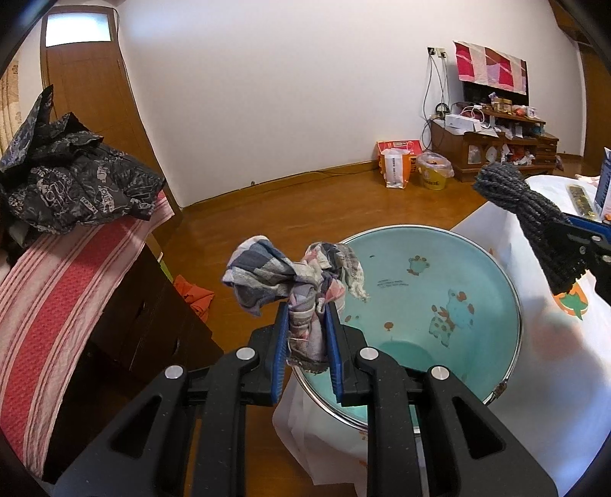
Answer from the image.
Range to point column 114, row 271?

355 mm

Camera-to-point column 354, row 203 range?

1517 mm

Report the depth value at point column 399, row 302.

323 mm

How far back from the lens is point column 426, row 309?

309 mm

